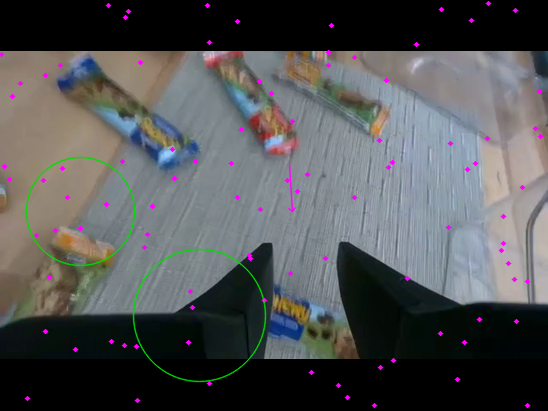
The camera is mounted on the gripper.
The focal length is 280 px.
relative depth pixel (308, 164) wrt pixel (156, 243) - 6.3cm
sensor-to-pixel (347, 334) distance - 20.8cm
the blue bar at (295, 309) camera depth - 20.4cm
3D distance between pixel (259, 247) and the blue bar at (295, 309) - 12.1cm
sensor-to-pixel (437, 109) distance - 36.4cm
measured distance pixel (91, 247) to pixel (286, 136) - 18.8cm
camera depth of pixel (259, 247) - 10.1cm
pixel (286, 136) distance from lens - 27.5cm
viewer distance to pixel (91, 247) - 19.4cm
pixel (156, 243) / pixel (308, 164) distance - 15.7cm
